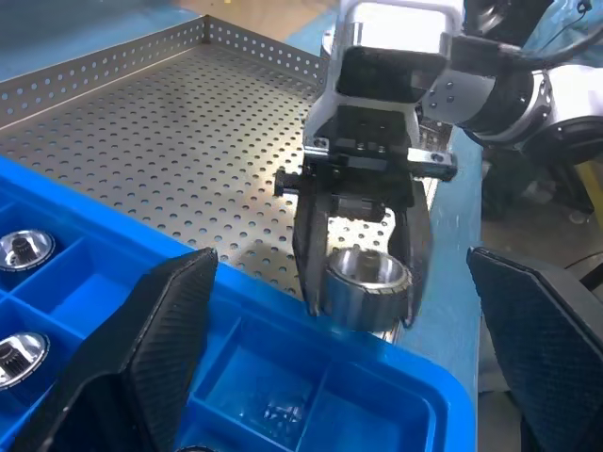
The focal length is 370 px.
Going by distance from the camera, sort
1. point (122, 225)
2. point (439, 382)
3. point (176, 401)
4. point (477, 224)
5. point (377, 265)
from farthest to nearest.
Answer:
point (477, 224), point (122, 225), point (439, 382), point (377, 265), point (176, 401)

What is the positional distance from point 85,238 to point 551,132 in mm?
330

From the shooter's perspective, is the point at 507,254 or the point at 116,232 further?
the point at 116,232

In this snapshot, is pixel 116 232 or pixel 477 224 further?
pixel 477 224

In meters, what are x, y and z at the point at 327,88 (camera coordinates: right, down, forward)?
(0.011, -0.067, 0.174)

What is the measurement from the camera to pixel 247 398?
0.664 ft

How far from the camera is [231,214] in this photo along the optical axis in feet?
1.052

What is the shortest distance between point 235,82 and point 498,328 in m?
0.477

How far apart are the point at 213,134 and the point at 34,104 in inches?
6.89

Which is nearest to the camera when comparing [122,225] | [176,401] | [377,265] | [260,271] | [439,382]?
[176,401]

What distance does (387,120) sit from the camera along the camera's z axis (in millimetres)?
176

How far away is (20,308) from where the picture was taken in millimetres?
192

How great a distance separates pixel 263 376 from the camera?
0.697ft

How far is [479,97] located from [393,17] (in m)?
0.147

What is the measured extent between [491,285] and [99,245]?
218 mm

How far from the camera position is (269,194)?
348mm

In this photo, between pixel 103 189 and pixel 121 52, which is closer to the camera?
pixel 103 189

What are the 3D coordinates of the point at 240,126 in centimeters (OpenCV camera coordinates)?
(-7.2, -11.8, 41.7)

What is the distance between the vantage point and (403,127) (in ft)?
0.582

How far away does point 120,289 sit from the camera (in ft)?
0.779

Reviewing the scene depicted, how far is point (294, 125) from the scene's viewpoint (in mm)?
442

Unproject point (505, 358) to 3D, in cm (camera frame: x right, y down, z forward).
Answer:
(4.6, 2.9, 8.4)

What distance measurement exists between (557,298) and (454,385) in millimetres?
139
